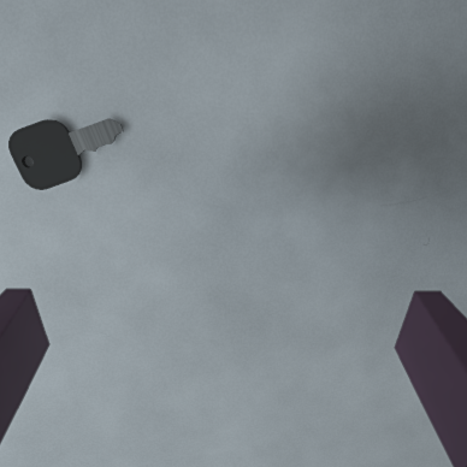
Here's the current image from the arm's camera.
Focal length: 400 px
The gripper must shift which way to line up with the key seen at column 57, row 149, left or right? left
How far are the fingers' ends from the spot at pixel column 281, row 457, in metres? 0.145 metres
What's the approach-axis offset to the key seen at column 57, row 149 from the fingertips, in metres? 0.079 metres
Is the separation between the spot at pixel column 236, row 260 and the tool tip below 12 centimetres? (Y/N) Y
